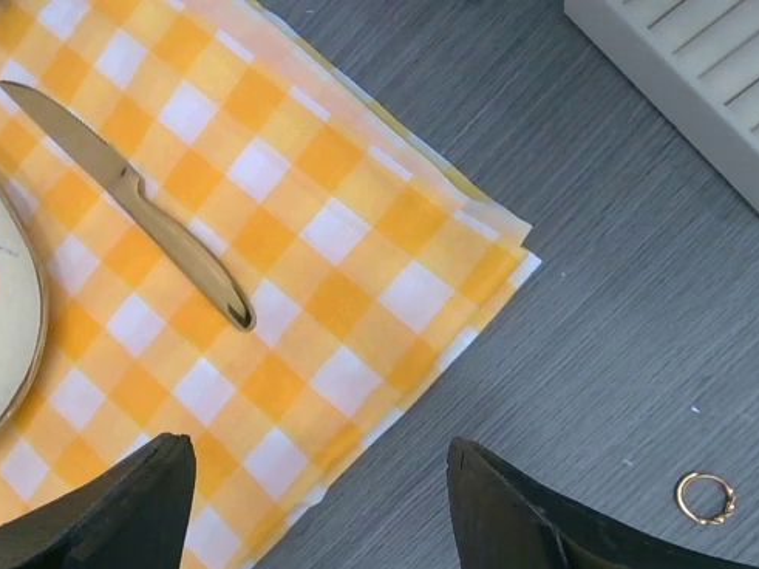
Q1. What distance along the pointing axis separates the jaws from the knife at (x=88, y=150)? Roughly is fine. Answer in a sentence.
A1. The approach depth from the fingertips to the knife at (x=88, y=150) is about 221 mm.

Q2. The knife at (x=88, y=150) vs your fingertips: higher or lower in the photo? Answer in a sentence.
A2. In the photo, the knife at (x=88, y=150) appears higher than the fingertips.

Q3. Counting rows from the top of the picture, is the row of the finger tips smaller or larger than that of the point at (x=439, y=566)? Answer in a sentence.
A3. The row number is smaller for the finger tips.

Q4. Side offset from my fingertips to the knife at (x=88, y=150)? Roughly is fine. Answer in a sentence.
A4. Compared with the fingertips, the knife at (x=88, y=150) sits off to the side by 127 mm left.

